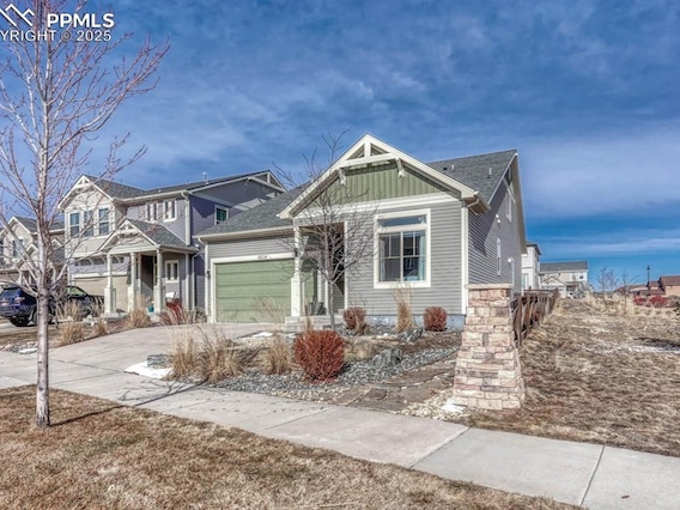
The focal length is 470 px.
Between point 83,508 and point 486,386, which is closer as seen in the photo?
point 83,508

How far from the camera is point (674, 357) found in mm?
8730

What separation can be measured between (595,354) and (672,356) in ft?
4.72

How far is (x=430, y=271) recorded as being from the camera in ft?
43.1

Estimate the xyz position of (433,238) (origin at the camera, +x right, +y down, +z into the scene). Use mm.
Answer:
(2646, -454, 13101)

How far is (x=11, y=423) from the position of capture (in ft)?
17.1

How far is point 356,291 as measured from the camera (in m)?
14.2

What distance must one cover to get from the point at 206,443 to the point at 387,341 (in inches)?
236

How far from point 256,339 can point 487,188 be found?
8274 millimetres

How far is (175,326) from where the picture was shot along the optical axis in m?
8.67

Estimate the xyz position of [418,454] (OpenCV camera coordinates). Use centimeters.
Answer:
(67, 171, 399)

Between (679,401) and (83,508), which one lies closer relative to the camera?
(83,508)

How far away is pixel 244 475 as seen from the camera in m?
3.60

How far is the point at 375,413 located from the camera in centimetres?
532

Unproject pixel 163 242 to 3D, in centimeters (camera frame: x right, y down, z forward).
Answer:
(-758, -54, 2020)

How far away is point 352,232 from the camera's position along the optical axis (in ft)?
44.3

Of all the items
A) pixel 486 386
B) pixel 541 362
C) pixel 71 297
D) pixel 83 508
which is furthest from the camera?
pixel 71 297

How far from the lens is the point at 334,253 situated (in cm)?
1174

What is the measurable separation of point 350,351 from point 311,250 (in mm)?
6979

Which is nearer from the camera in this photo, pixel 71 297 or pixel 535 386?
pixel 535 386

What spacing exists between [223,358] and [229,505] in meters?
4.75

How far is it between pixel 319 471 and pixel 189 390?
3.73 m

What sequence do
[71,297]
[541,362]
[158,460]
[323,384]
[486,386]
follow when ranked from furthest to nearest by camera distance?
[71,297] > [541,362] > [323,384] > [486,386] > [158,460]
